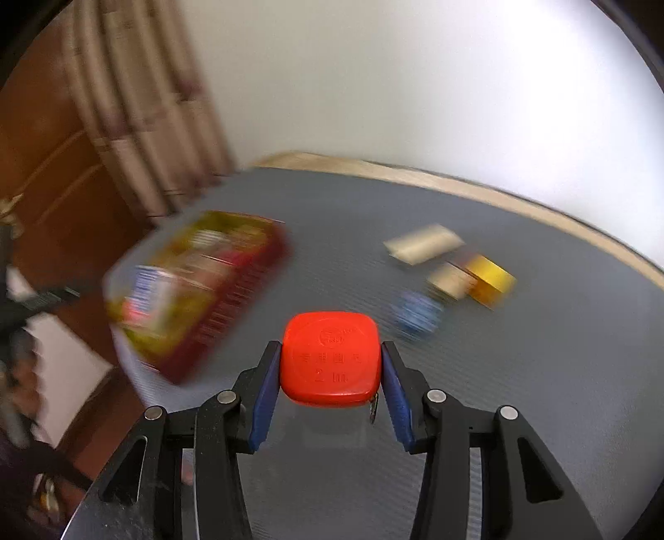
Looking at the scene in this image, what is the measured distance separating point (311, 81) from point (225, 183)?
1.168 feet

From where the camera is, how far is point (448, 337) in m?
0.226

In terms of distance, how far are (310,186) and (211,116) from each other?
0.626 metres

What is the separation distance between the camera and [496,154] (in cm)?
35.5

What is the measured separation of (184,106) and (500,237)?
3.316 ft

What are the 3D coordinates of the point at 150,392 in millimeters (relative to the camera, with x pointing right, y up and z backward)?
(-222, -136, -233)

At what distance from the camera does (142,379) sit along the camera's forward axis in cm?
24.5

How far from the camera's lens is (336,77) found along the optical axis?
0.428m

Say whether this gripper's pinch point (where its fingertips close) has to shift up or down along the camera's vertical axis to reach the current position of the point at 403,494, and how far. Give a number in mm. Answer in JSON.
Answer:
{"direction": "down", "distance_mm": 128}

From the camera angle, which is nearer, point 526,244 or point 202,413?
point 202,413

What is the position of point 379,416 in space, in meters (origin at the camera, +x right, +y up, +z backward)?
(0.040, -0.113, -0.189)

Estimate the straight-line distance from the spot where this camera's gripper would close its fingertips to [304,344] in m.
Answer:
0.024

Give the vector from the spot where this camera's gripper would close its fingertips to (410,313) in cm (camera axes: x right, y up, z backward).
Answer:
(7.6, 0.5, -10.8)

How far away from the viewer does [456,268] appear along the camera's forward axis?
25.3 centimetres

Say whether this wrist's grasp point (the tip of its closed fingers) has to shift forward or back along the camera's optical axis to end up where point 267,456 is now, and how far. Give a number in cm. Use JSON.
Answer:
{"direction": "forward", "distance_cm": 4.9}

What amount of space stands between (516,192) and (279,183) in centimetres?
50.7

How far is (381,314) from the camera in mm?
260

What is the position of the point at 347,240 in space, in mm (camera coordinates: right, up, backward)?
(23, 57, -353)

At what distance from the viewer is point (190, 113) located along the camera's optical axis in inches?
26.38

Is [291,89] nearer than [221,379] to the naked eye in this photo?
No

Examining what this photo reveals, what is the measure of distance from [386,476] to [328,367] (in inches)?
5.29

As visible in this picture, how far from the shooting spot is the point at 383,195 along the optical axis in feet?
1.389

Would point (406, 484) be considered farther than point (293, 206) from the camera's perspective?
No

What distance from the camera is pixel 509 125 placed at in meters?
0.300

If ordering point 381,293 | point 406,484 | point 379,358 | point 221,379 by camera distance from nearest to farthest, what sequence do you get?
point 379,358 → point 406,484 → point 221,379 → point 381,293

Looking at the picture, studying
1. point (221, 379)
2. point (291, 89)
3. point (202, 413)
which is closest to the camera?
point (202, 413)

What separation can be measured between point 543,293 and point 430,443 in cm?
28.3
